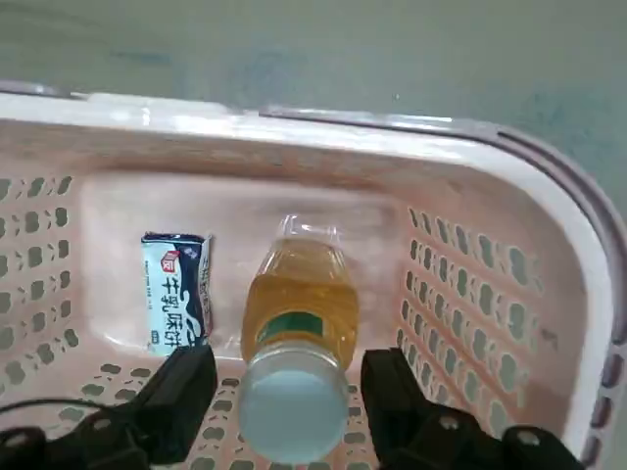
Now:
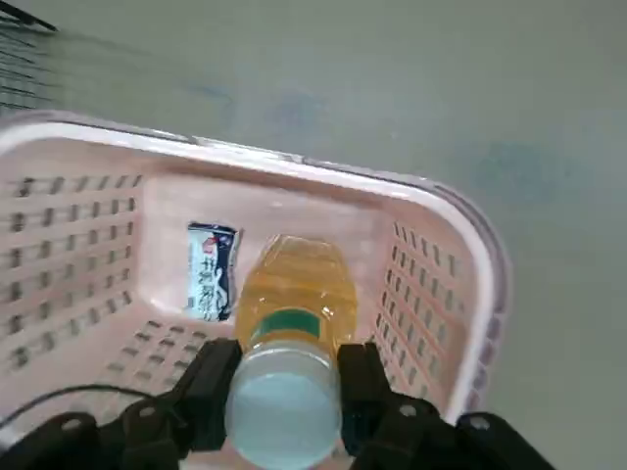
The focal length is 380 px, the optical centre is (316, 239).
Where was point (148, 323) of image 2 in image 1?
[102, 368]
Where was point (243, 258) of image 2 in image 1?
[218, 272]
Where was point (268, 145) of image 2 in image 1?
hidden
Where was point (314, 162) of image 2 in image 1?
[286, 110]
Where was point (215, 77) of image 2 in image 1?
[156, 41]
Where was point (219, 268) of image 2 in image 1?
[186, 291]
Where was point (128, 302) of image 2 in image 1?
[73, 344]
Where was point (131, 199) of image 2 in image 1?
[60, 210]
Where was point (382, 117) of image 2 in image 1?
[380, 75]
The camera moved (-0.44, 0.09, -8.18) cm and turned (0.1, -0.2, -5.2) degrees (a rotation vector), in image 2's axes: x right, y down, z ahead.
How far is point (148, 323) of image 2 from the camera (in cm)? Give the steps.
Match in image 1: (102, 368)
Lens distortion: small
Corrected for the turn = (102, 368) rotated by (-0.1, 0.2, 5.2) degrees = (93, 349)
Disparity in x = 93 - 148 = -55 px
Pixels from centre = 93 - 316 = -223 px
Depth = (focal length × move right - pixels from centre × move ahead) / disparity = (380 × (-0.44) - (-223) × (-8.18)) / (-55) = (-167.2 - 1824.14) / (-55) = -1991.34 / (-55) = 36.2 cm
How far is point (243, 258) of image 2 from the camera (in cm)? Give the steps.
Match in image 1: (218, 272)
Lens distortion: small
Corrected for the turn = (218, 272) rotated by (-0.1, 0.2, 5.2) degrees = (217, 264)
Disparity in x = 217 - 243 = -26 px
Pixels from centre = 217 - 316 = -99 px
Depth = (focal length × move right - pixels from centre × move ahead) / disparity = (380 × (-0.44) - (-99) × (-8.18)) / (-26) = (-167.2 - 809.82) / (-26) = -977.02 / (-26) = 37.6 cm
